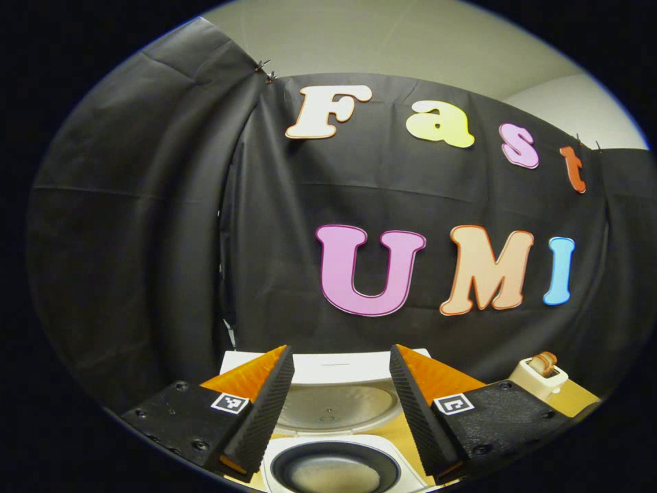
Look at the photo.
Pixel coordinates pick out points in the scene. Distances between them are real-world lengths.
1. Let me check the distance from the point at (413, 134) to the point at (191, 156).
61.4 centimeters
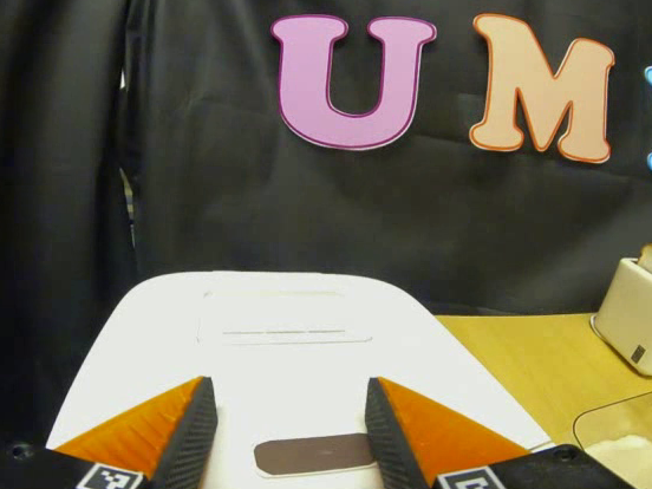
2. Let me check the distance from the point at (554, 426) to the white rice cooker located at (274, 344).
38.4 centimeters
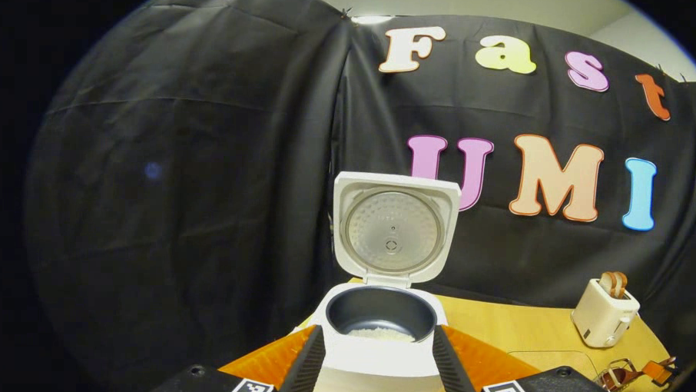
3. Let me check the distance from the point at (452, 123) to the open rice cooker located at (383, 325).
71.1 centimeters
